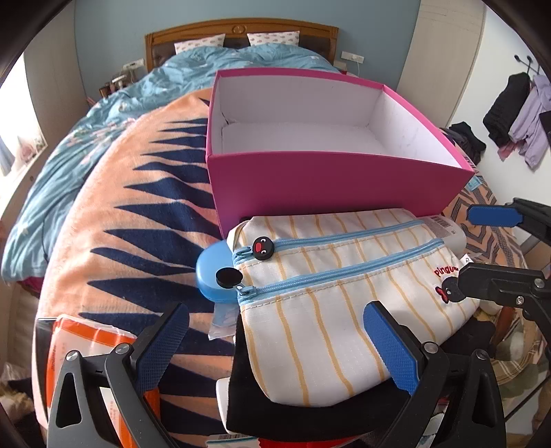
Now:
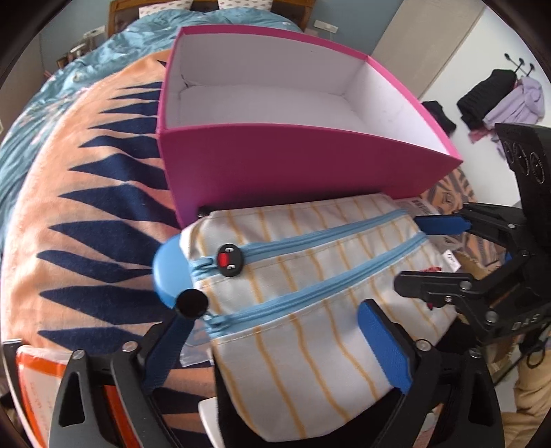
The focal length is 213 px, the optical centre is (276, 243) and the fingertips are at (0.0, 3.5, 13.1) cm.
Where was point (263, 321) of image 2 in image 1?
[283, 291]
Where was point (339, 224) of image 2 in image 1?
[358, 229]
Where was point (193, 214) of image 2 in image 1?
[236, 222]
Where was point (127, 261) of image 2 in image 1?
[174, 262]
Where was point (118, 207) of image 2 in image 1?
[169, 220]
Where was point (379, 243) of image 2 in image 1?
[395, 244]
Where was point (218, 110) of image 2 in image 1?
[256, 141]
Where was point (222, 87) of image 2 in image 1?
[258, 124]
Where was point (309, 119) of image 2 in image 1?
[335, 147]
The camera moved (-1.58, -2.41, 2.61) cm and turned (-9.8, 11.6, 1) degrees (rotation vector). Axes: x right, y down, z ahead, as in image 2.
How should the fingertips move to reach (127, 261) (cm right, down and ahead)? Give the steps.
In image 1: (174, 262)
Lens distortion: significant, but it mostly cancels in the depth
Corrected for the turn = (174, 262) rotated by (9.8, -11.6, -1) degrees = (115, 228)
Disparity in y = 228 − 261 = -33 px
Pixels from centre = 228 − 243 = -15 px
Depth = (focal length × move down − pixels from centre × move ahead) ÷ disparity = (213 × (-2.41) − (-15) × 2.61) ÷ (-33) = (-513.33 − (-39.15)) ÷ (-33) = -474.18 ÷ (-33) = 14.4 cm
Right of the camera ≈ -12.4 cm
Down from the camera ≈ 1.4 cm
Offset = (right, down, depth) − fingertips = (-12.4, 1.4, 14.4) − (0.0, 3.5, 13.1) = (-12.4, -2.1, 1.3) cm
Between the fingers? no
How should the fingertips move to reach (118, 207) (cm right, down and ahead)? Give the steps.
In image 1: (169, 220)
Lens distortion: too large to triangulate
Depth by eye ≈ 14.8 cm
Right of the camera ≈ -14.0 cm
Down from the camera ≈ -3.2 cm
Offset = (right, down, depth) − fingertips = (-14.0, -3.2, 14.8) − (0.0, 3.5, 13.1) = (-14.0, -6.7, 1.7) cm
Between the fingers? no
